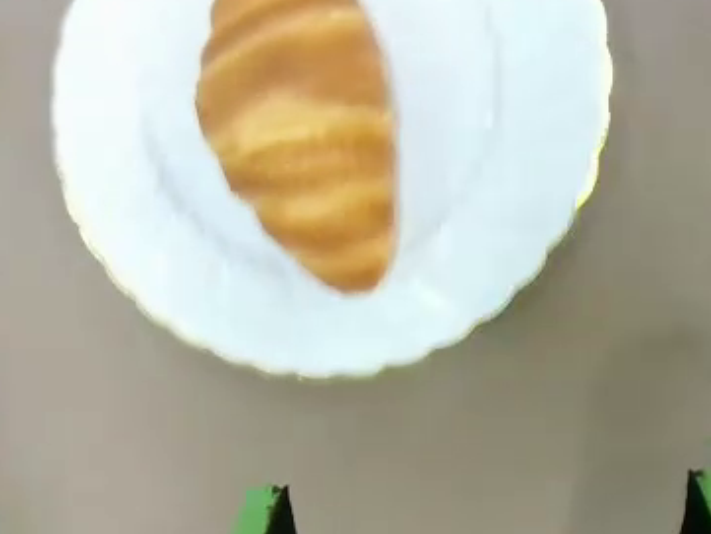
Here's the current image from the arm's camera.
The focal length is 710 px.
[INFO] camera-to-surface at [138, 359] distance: 314 mm.
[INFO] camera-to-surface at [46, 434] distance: 337 mm.
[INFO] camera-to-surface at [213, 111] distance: 245 mm.
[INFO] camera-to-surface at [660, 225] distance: 251 mm.
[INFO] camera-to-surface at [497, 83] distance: 249 mm.
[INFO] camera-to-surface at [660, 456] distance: 265 mm.
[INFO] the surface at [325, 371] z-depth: 277 mm.
